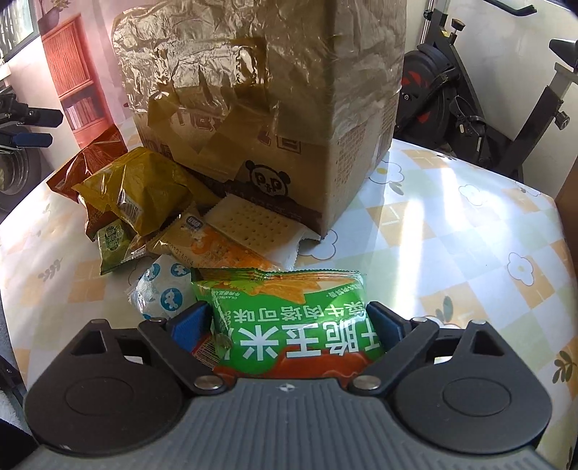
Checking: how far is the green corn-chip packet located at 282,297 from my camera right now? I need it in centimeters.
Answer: 12
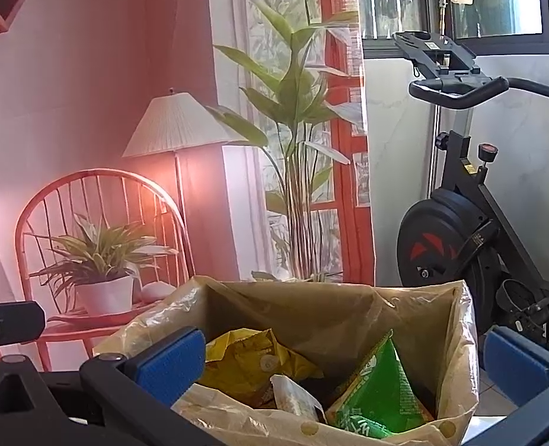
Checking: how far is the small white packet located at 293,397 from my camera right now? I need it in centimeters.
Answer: 37
